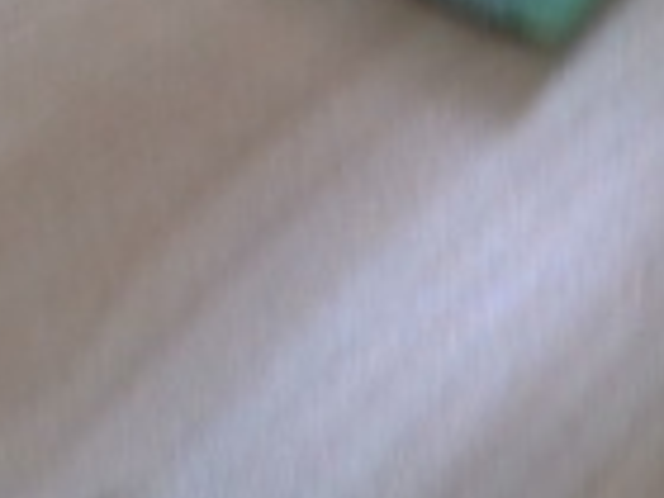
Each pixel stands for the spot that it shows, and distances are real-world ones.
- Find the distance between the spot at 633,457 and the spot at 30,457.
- 74 mm
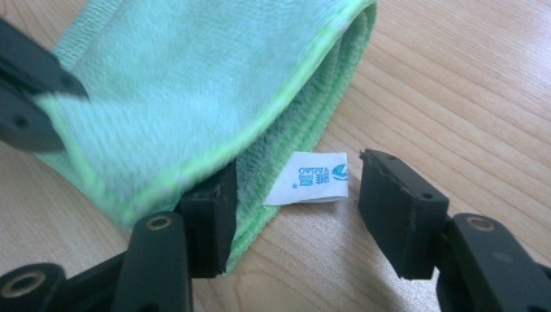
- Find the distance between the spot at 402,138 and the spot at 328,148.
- 37 mm
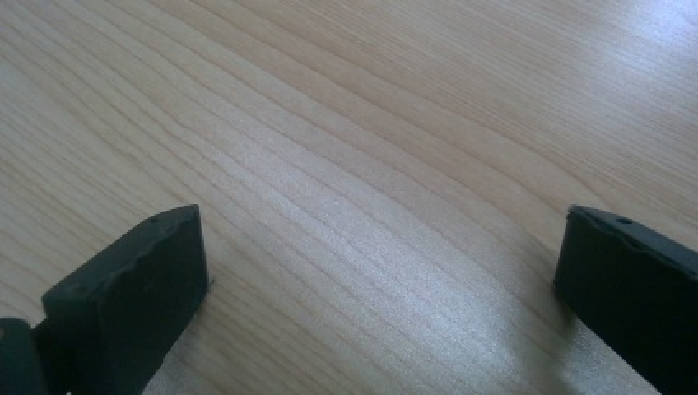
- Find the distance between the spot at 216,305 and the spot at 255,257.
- 16 mm
